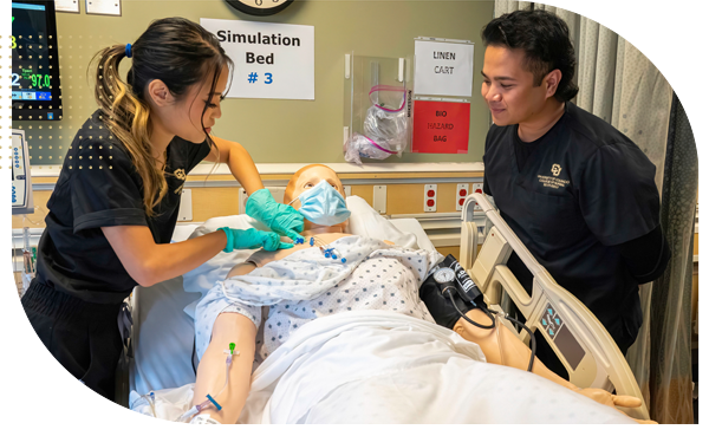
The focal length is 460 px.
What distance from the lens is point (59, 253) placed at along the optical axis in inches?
44.8

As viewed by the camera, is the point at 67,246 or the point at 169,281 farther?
the point at 169,281

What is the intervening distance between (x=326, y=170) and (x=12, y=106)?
1.15 m

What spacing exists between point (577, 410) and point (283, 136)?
5.43 ft

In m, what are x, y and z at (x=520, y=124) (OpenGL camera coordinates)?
(0.54, 0.30, -1.50)

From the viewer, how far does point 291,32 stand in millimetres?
2047

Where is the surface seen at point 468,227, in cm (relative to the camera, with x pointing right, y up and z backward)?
(41, -3, -165)

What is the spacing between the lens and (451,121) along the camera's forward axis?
234 centimetres

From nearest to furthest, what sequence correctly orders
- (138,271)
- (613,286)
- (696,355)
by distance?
(138,271) → (613,286) → (696,355)

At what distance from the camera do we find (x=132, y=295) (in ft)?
4.97

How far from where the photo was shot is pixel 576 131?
137cm

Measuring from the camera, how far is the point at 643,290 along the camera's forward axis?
1.59 meters

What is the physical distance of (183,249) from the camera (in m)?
1.13

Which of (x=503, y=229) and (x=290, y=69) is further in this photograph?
(x=290, y=69)

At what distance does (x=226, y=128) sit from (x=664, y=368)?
195cm

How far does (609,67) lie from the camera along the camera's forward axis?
1.59m

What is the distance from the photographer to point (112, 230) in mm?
1005

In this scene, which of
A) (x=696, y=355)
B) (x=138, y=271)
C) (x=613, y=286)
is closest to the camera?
(x=138, y=271)

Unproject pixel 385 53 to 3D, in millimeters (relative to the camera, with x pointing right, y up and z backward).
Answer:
(150, 788, -2199)

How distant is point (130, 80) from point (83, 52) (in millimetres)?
998

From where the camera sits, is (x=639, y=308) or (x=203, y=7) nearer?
(x=639, y=308)

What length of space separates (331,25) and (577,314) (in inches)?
63.5

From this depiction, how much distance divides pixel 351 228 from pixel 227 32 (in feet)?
3.29
